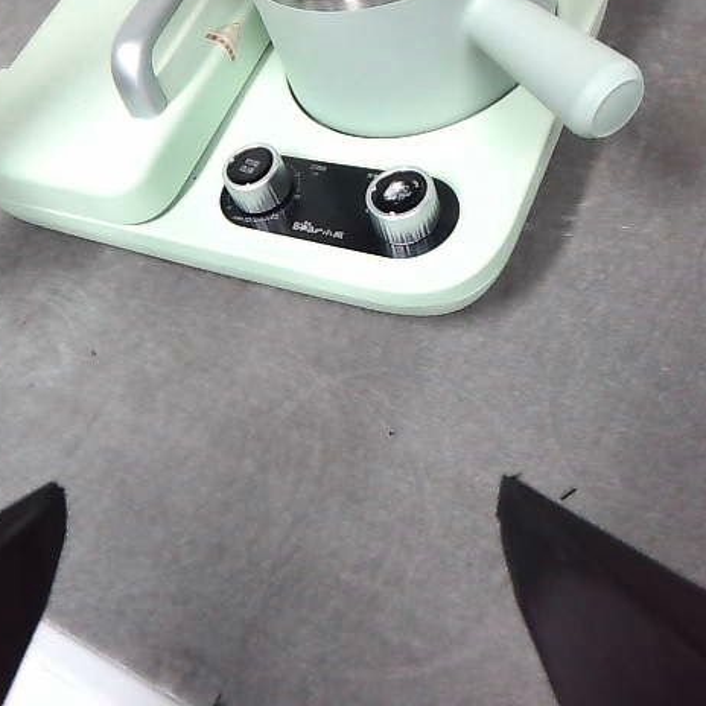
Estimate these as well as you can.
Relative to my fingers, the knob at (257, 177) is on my left.
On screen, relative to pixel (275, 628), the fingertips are higher.
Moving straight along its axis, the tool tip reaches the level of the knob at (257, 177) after 26.3 cm.
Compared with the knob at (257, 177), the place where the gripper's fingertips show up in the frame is lower.
